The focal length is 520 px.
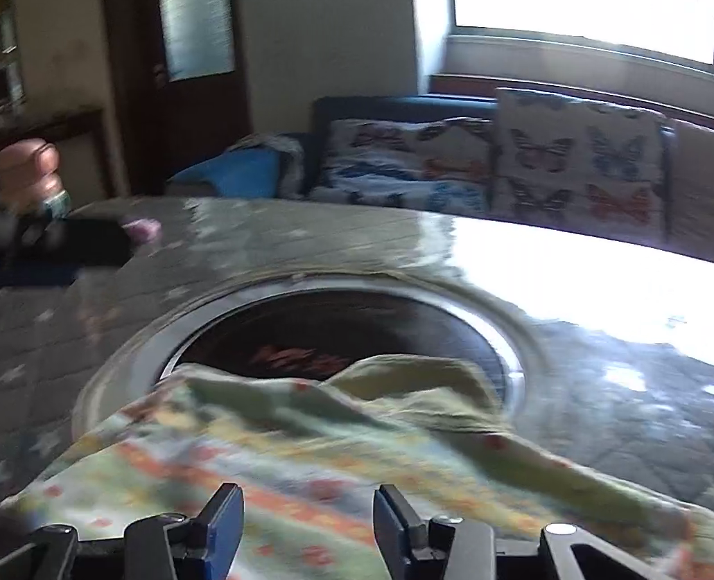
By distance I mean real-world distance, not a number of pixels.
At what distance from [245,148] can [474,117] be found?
2.772ft

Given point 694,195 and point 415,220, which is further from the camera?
point 694,195

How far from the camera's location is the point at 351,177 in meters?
1.763

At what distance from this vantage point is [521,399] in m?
0.294

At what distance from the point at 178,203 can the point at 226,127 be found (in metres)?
2.009

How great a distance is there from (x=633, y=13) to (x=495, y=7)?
739 millimetres

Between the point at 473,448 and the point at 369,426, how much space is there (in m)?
0.054

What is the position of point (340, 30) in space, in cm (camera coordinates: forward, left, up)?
(196.8, 4.6, 109.7)

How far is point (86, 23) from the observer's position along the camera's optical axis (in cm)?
233.5

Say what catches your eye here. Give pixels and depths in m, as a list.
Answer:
- round black inset [342,327]: 0.386 m
- quilted grey table cover [688,417]: 0.273 m

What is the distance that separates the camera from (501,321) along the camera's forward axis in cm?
38.5

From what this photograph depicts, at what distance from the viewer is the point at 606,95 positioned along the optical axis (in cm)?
204.7

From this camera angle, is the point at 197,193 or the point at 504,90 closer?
the point at 197,193

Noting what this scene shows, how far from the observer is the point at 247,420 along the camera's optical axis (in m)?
0.262

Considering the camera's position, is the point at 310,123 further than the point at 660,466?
Yes

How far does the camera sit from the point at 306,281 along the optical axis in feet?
1.517

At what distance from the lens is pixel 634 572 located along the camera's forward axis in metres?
0.066

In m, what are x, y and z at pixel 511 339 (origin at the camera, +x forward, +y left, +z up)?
(0.358, -0.111, -0.033)
